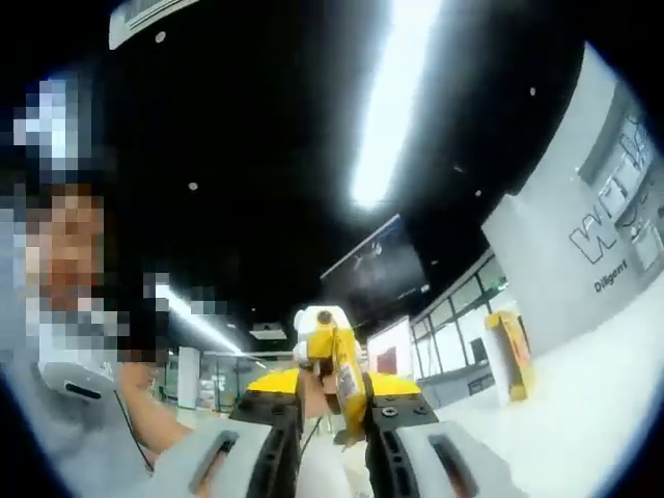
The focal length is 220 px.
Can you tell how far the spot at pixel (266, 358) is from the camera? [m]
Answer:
5.187
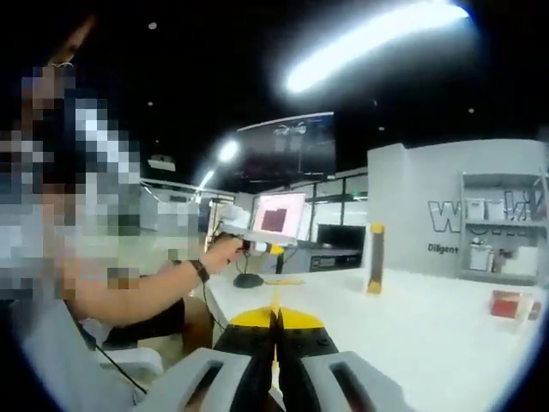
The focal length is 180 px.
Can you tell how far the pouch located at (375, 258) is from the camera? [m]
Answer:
0.552
